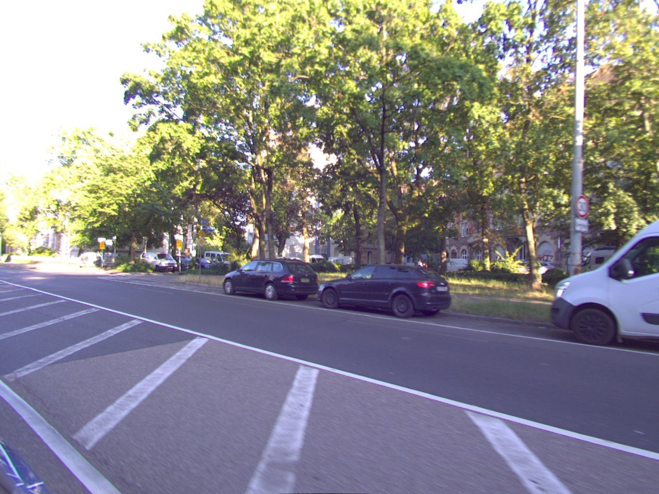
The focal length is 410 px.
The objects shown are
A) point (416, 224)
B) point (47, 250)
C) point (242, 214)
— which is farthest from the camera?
point (47, 250)

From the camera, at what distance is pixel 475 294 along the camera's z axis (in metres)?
15.4

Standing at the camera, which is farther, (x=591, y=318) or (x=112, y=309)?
(x=112, y=309)

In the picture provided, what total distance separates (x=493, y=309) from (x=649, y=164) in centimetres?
795

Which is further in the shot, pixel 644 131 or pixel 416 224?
pixel 416 224

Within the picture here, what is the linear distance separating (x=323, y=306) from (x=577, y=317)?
22.4ft

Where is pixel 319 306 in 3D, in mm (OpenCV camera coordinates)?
(-296, 1812, 13002)

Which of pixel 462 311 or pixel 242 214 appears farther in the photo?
pixel 242 214

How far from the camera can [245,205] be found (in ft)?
101

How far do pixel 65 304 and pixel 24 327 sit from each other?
10.7 feet

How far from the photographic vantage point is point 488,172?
19.4 meters

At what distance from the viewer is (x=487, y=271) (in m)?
28.4

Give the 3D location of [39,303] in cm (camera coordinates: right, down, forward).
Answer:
(-775, 146, 1095)

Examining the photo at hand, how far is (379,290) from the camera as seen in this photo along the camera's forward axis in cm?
1139

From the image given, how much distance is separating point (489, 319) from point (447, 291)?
4.39ft

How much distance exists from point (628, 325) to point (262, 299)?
1057cm

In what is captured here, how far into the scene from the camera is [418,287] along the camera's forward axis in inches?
422

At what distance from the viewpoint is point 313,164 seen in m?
27.5

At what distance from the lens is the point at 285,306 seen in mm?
12063

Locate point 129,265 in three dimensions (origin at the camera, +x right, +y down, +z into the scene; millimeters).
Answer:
(-18475, 1687, 37913)

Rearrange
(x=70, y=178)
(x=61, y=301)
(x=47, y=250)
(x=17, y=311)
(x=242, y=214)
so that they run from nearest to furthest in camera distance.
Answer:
1. (x=17, y=311)
2. (x=61, y=301)
3. (x=242, y=214)
4. (x=70, y=178)
5. (x=47, y=250)

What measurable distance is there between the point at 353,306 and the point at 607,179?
11.2 meters

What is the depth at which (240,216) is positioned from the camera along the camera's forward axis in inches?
1462
